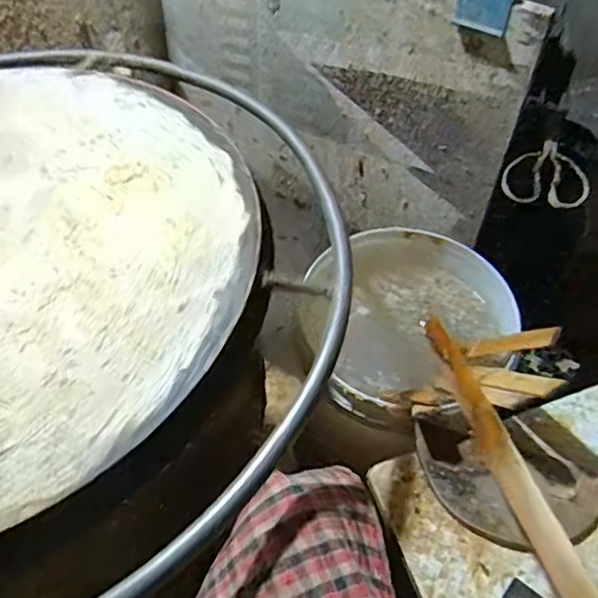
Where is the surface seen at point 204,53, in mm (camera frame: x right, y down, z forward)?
(-154, -402, 1023)

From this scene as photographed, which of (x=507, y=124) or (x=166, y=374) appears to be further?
(x=507, y=124)

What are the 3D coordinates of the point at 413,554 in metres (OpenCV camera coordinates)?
(0.114, 0.254, 0.630)

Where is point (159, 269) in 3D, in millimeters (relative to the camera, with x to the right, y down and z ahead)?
(-138, -29, 617)

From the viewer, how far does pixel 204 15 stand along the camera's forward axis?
0.979 meters

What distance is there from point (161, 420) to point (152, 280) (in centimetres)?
15.0

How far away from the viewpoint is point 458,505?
64.8cm

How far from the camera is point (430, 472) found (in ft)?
2.198

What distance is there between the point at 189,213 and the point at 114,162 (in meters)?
0.128

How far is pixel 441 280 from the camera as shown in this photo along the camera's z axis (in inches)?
35.84

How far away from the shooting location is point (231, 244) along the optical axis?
0.637m

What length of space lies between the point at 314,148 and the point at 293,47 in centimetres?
16.8

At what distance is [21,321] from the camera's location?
0.581 meters

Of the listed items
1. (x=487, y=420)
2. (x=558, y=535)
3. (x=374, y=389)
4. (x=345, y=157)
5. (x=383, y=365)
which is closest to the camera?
(x=558, y=535)

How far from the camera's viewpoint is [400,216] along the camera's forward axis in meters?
1.053

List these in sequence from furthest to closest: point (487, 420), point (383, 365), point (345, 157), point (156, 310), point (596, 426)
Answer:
point (345, 157) > point (383, 365) > point (596, 426) > point (487, 420) > point (156, 310)

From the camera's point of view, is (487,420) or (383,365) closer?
(487,420)

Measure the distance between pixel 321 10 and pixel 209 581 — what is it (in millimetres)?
734

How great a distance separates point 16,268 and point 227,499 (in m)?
0.320

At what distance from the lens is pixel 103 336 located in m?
0.570

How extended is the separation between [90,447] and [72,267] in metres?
0.198

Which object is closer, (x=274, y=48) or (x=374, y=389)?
(x=374, y=389)

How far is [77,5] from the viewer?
0.993 metres
